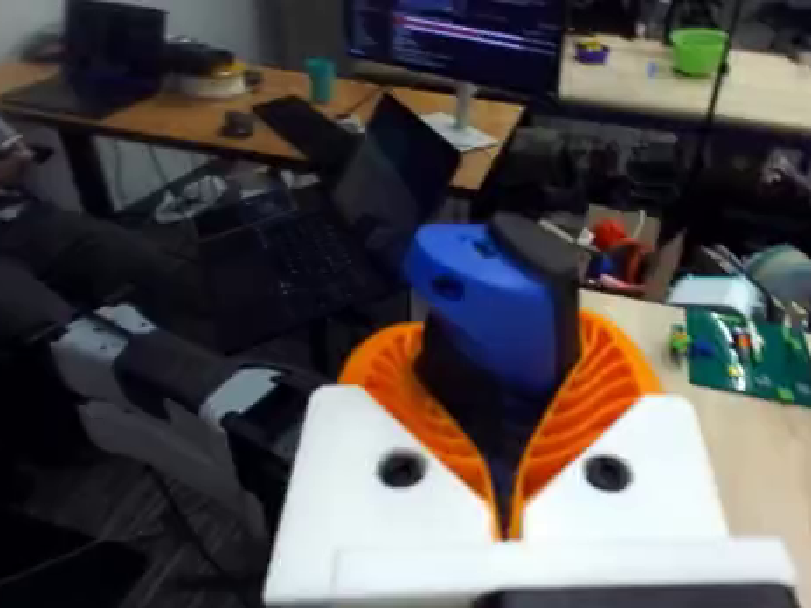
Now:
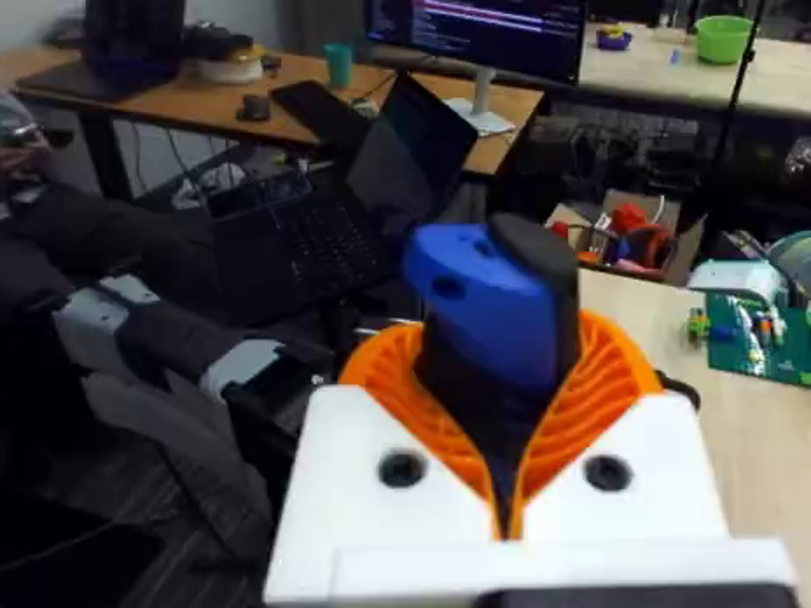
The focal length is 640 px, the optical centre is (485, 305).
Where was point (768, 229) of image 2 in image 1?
[745, 241]
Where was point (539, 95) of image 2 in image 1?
[519, 109]
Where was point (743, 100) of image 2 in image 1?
[719, 112]
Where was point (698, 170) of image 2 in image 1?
[677, 181]
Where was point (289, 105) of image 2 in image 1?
[272, 121]
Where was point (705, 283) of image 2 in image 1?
[685, 299]
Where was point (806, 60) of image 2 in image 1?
[779, 71]
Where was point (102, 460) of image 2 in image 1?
[84, 477]
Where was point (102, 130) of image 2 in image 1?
[82, 147]
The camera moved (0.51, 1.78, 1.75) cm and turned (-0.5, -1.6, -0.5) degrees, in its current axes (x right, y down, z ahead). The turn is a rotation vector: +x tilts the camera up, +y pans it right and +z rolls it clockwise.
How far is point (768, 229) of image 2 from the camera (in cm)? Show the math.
Match in image 1: (745, 241)
Lens distortion: small
Without the rotation = (745, 241) rotated by (0.5, 1.6, 0.5) degrees = (767, 237)
Disparity in y = 237 − 229 = 8 px, too small to triangulate
Depth ≈ 256.2 cm
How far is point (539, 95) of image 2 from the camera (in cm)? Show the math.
Match in image 1: (519, 109)
Lens distortion: small
Without the rotation = (519, 109) rotated by (0.5, 1.6, 0.5) degrees = (539, 103)
Disparity in y = 103 − 95 = 8 px, too small to triangulate
Depth ≈ 191.4 cm
